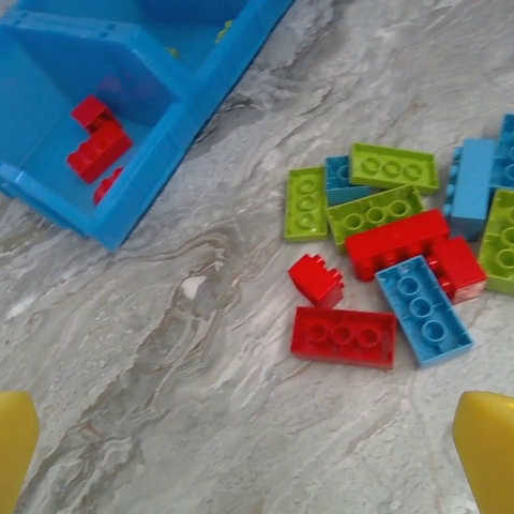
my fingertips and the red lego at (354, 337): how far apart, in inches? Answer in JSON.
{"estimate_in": 7.5}

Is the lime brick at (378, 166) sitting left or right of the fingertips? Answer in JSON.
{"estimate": "right"}

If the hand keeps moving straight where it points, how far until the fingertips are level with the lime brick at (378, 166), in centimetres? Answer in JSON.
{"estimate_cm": 24.0}

